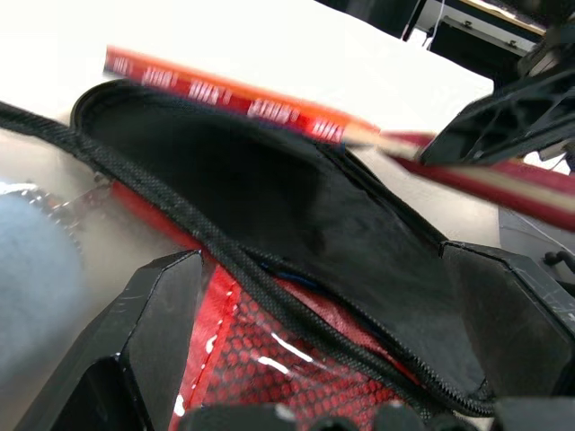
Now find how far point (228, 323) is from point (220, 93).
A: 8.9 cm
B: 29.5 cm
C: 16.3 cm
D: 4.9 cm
A
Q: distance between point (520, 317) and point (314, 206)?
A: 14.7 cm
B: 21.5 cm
A
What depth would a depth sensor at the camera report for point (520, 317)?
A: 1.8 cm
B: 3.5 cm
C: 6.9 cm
C
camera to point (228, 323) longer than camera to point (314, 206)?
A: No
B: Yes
A
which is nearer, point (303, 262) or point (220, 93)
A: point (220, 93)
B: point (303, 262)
A
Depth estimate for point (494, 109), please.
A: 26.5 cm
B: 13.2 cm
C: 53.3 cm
B
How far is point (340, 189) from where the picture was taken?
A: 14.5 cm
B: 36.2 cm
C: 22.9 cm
C
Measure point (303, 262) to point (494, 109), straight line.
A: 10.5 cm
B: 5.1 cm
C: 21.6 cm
A
